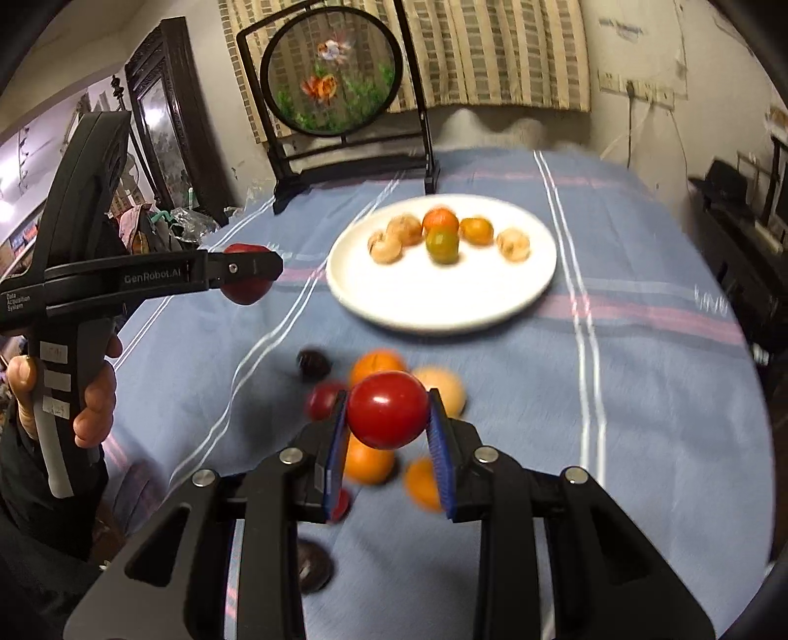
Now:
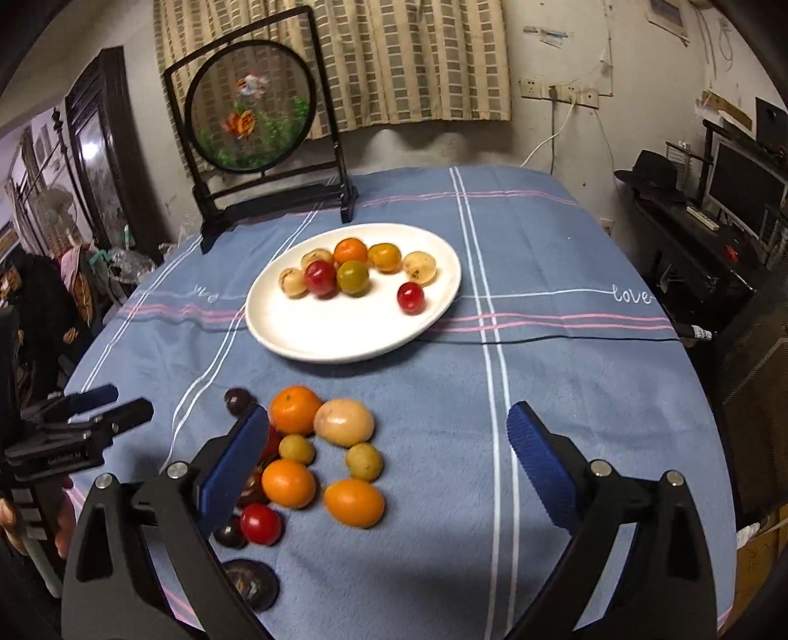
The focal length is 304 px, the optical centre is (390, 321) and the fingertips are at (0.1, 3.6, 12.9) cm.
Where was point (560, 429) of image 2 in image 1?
[645, 426]
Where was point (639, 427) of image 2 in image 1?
[713, 434]
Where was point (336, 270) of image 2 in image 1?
[424, 238]
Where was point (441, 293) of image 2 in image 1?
[537, 271]
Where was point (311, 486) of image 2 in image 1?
[389, 461]
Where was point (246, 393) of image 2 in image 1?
[322, 353]
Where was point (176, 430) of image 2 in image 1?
[237, 386]
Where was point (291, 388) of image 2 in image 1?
[376, 352]
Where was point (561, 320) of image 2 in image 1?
[649, 312]
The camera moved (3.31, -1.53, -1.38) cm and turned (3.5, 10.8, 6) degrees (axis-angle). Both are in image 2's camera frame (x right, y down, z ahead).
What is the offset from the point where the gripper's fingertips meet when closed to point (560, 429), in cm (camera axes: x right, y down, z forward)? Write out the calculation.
In image 1: (645, 426)
Lens distortion: too large to triangulate
Estimated depth ≈ 19.8 cm
Right of the camera ≈ 13.2 cm
Down from the camera ≈ 8.4 cm
Offset = (right, down, depth) - fingertips = (13.2, 8.4, 19.8) - (0.1, 3.6, 12.9) = (13.1, 4.8, 6.9) cm
Is that point where the fingertips would close? no
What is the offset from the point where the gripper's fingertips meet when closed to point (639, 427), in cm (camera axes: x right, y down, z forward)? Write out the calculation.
In image 1: (713, 434)
Lens distortion: too large to triangulate
Estimated depth ≈ 17.6 cm
Right of the camera ≈ 20.6 cm
Down from the camera ≈ 8.8 cm
Offset = (right, down, depth) - fingertips = (20.6, 8.8, 17.6) - (0.1, 3.6, 12.9) = (20.5, 5.2, 4.7) cm
Is that point where the fingertips would close? no
